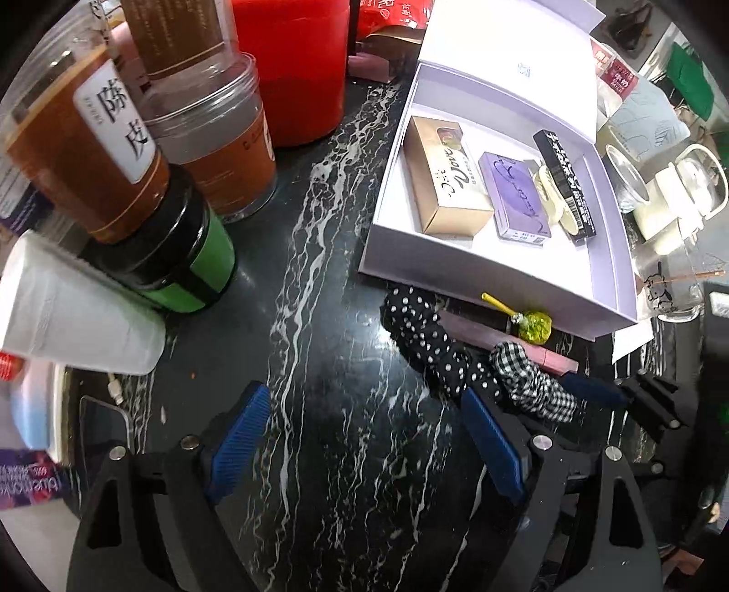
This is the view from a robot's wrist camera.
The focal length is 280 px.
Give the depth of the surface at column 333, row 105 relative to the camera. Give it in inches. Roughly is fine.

Approx. 8 inches

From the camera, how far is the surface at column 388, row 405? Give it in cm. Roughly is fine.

Approx. 17 centimetres

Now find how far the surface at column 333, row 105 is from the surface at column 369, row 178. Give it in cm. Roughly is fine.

Approx. 8 centimetres

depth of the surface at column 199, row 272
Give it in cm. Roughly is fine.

Approx. 14 centimetres

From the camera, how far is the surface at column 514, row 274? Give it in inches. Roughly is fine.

Approx. 6 inches

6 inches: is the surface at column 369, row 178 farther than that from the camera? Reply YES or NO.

YES

